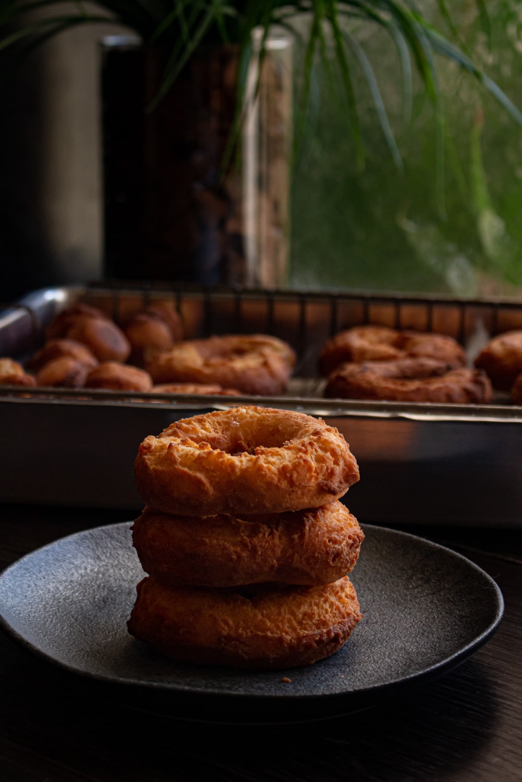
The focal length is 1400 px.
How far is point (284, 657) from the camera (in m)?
0.519
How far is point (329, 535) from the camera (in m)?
0.529
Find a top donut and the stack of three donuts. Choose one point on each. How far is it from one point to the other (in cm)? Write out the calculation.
Top donut: pixel (244, 464), depth ≈ 51.6 cm
Stack of three donuts: pixel (245, 540), depth ≈ 51.7 cm
Difference across the image ≈ 2.8 cm
Depth difference = 51.7 - 51.6 = 0.1 cm
Straight-line distance = √(difference across the image² + depth difference²) = √(2.8² + 0.1²) = 2.8 cm
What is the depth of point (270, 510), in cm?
51.6
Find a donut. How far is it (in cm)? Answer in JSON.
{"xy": [247, 622], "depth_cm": 52.2}
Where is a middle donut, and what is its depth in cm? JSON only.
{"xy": [248, 547], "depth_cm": 51.7}
